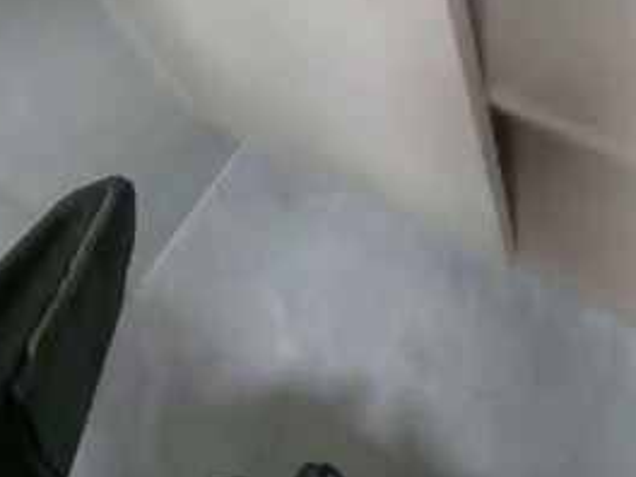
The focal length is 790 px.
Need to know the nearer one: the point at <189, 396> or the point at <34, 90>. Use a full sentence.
The nearer to the camera, of the point at <189, 396> and the point at <34, 90>, is the point at <34, 90>.
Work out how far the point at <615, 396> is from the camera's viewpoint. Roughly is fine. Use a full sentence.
The z-distance from the camera to the point at <615, 396> is 77 centimetres.
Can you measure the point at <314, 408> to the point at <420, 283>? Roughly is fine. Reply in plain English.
Straight-line distance, the point at <314, 408> to the point at <420, 283>: 18 centimetres.
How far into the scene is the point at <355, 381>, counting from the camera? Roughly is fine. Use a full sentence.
The estimated depth of the point at <355, 381> from the camera is 87 centimetres.
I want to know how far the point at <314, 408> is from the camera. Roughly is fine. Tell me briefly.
The point at <314, 408> is at a depth of 88 centimetres.
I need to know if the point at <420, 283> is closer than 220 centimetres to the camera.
Yes
